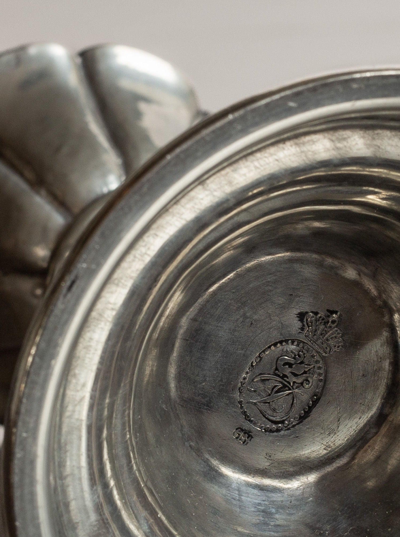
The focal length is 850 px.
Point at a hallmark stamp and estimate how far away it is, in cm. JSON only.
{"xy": [289, 374], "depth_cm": 12.2}
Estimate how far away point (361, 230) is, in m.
0.124
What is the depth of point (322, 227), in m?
0.122
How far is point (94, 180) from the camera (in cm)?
13.7
